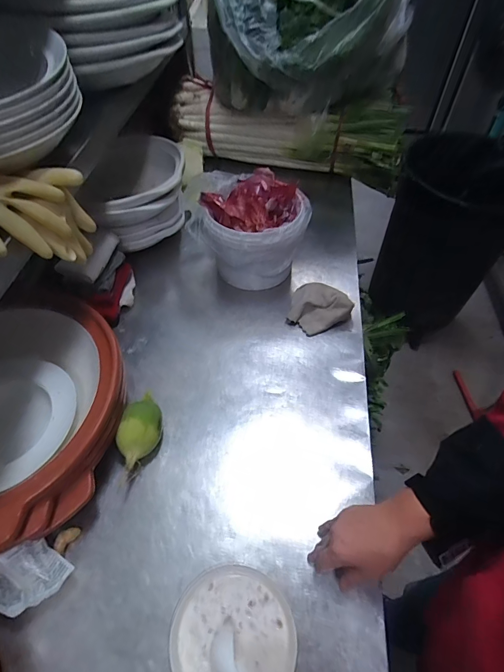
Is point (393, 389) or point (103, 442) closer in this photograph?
point (103, 442)

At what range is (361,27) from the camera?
31.53 inches

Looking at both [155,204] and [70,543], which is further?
[155,204]

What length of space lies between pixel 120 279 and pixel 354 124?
723mm

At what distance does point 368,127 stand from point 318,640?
107.6 centimetres

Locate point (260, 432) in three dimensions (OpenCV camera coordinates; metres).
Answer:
(0.014, 0.164, 0.633)

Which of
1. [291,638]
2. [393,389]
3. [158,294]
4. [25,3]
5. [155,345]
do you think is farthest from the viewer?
[393,389]

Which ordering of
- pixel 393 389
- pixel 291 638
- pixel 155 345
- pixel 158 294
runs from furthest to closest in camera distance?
pixel 393 389
pixel 158 294
pixel 155 345
pixel 291 638

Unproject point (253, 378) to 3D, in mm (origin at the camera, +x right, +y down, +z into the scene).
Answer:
(2, 79, 689)

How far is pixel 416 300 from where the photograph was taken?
149.4 cm

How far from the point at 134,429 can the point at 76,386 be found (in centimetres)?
12.1

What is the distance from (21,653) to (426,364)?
1.659 m

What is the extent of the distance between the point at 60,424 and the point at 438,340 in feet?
5.330

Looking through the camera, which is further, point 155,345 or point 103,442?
point 155,345

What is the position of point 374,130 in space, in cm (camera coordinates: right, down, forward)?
(31.9, -53.2, 96.8)

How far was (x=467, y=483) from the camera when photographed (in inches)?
15.23

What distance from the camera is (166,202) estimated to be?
2.528ft

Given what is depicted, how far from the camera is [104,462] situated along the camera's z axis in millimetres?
593

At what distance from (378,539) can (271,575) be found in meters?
0.174

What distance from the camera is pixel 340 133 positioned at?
3.175ft

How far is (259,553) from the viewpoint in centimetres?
52.9

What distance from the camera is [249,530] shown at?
54.7 centimetres

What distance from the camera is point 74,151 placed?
616 millimetres
